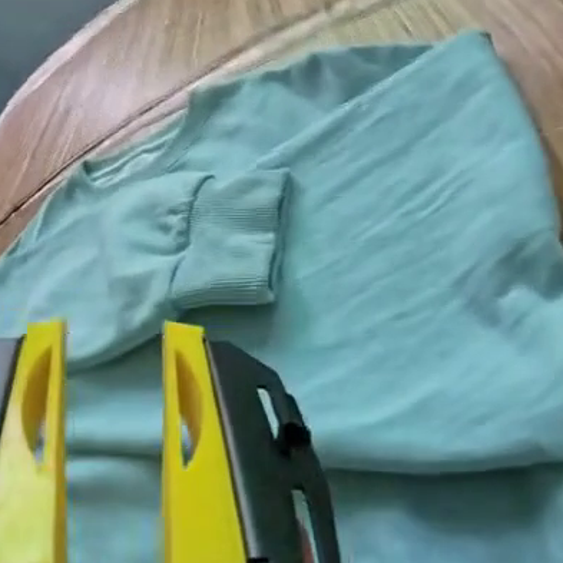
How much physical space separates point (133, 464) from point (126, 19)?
0.92 meters

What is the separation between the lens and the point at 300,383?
0.20 metres

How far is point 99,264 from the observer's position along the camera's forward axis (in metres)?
0.31

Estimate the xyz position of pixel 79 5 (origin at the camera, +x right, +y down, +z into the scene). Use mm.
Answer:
(-768, -1309, 1456)

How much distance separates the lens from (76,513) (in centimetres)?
20.7

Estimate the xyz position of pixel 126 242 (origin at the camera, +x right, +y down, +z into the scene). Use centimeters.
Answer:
(-11.9, -3.3, 29.9)

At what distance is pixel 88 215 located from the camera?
0.37 metres

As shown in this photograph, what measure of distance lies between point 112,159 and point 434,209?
346 mm

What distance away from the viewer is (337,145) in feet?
0.88

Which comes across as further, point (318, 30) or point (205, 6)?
point (205, 6)

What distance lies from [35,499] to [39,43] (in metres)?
2.23

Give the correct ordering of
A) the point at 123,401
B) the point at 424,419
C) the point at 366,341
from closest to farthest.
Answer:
the point at 424,419 → the point at 366,341 → the point at 123,401

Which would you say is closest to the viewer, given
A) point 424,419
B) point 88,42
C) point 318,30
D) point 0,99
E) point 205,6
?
point 424,419

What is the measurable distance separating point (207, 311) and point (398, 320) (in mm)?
116

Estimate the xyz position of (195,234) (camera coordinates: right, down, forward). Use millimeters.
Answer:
(-55, -32, 262)

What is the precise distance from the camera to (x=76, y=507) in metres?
0.21

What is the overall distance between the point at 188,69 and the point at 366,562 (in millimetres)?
501

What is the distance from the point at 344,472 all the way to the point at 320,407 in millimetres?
31

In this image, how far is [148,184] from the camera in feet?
1.06

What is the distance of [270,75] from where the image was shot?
32.8 cm

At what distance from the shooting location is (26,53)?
1.60 m

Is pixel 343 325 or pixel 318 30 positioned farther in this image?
pixel 318 30

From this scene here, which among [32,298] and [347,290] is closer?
[347,290]
